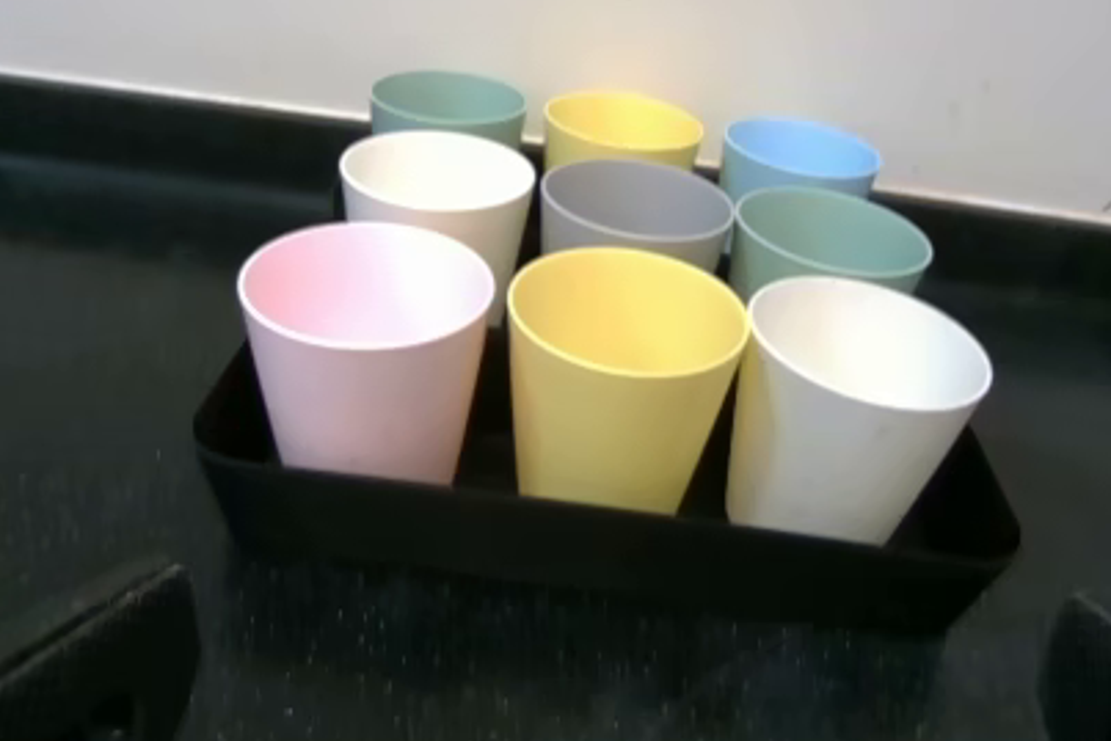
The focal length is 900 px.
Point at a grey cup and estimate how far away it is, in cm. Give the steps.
Pixel: (621, 202)
Edges: (545, 200), (731, 223)
Size in pixels = √((731 − 545)² + (223 − 200)²) = 187 px
Physical size ≈ 7.7 cm
Depth = focal length × physical size / size in pixels = 900 × 7.7 / 187 = 37.1 cm
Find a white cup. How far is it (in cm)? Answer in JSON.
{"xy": [864, 370], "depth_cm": 31.1}
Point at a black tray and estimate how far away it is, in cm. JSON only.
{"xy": [472, 530], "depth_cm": 27.8}
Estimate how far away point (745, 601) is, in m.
0.287
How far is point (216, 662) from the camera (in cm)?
25.9
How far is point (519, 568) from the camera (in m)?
0.289
